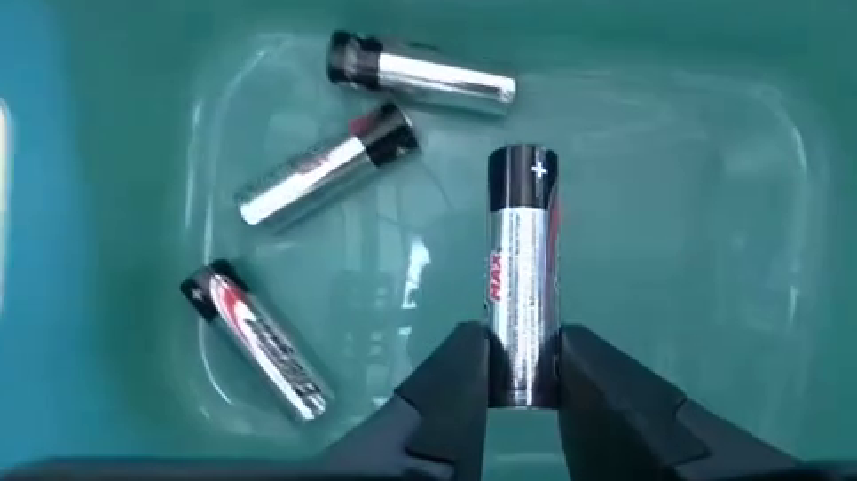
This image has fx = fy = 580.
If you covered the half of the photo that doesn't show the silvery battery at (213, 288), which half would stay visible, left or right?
Left.
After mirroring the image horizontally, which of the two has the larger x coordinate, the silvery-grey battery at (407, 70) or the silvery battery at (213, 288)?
The silvery battery.
